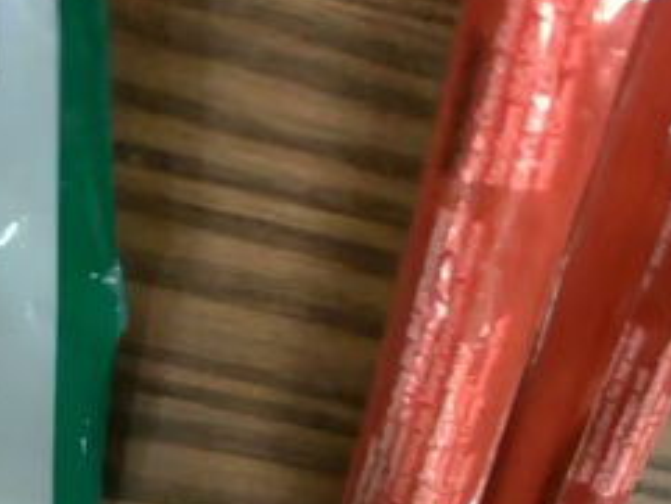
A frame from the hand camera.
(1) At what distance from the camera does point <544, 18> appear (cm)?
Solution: 6.7
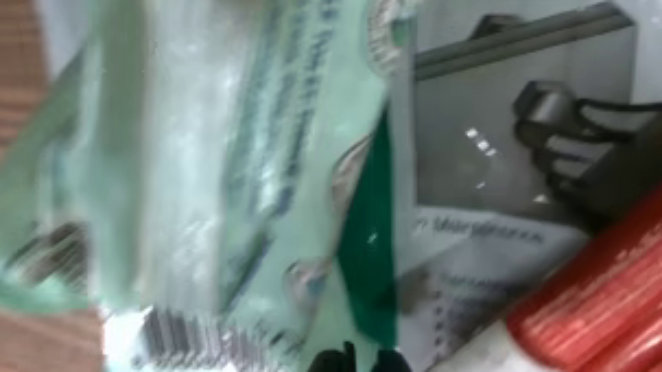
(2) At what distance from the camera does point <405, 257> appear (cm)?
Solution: 12.9
